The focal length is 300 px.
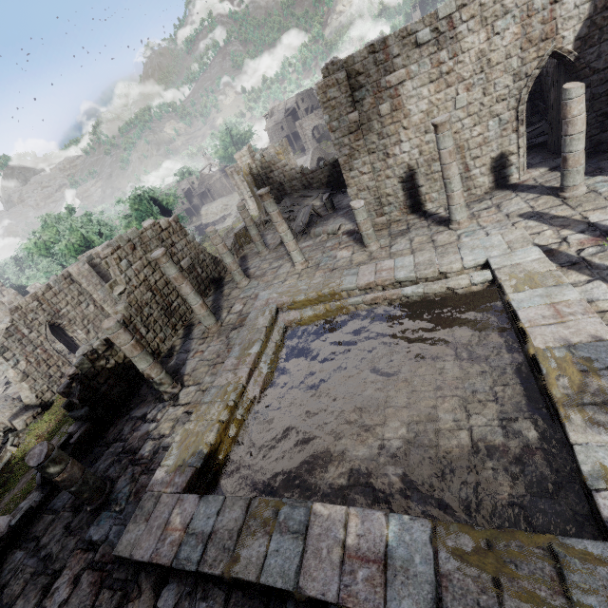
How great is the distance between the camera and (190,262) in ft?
53.5

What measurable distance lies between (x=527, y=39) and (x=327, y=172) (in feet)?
48.0

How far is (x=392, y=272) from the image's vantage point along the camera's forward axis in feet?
34.5

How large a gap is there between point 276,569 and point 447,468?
11.0ft

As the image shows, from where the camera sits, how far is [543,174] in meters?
12.3

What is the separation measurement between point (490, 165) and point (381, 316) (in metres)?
8.76

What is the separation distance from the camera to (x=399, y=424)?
6.63 m

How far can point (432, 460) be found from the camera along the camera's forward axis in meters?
5.77

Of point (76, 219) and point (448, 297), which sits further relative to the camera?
point (76, 219)

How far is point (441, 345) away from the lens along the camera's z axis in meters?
7.90

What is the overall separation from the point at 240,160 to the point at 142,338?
17426 mm

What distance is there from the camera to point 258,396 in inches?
372

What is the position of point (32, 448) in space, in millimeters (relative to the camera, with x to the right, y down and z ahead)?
(-6646, 3550, 7449)

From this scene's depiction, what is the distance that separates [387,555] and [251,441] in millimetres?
4486

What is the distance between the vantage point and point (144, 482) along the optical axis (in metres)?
8.11

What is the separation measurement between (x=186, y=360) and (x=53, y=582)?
22.5 ft

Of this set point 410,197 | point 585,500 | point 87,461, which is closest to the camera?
point 585,500

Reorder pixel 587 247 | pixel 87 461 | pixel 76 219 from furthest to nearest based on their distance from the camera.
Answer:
1. pixel 76 219
2. pixel 87 461
3. pixel 587 247

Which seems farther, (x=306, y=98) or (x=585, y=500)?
(x=306, y=98)

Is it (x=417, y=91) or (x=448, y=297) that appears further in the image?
(x=417, y=91)

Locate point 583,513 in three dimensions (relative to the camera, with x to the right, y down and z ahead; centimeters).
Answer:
(405, 303, 440)

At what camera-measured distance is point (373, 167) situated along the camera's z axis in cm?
1388

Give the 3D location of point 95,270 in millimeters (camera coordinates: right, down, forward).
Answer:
(-16387, -2650, 23891)
